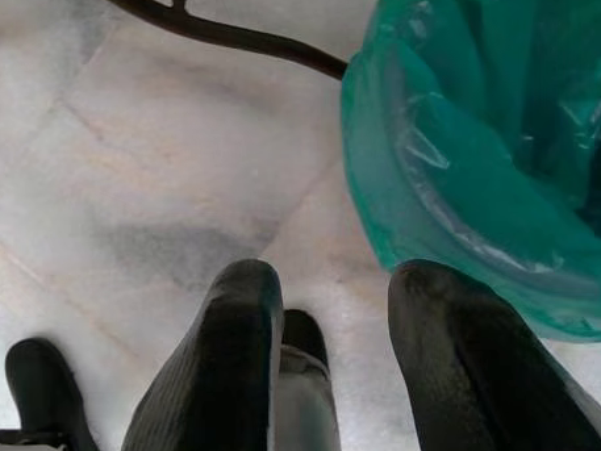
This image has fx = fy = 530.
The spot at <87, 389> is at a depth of 59.5 cm.
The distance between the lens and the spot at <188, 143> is 64.4 cm.
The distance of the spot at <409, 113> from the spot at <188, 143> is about 36.0 cm.
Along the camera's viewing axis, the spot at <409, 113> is 35.1 cm out.
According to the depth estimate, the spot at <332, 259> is 61.9 cm from the camera.
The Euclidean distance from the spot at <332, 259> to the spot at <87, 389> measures 32.5 cm.
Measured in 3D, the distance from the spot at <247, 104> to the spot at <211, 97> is 4.7 cm.
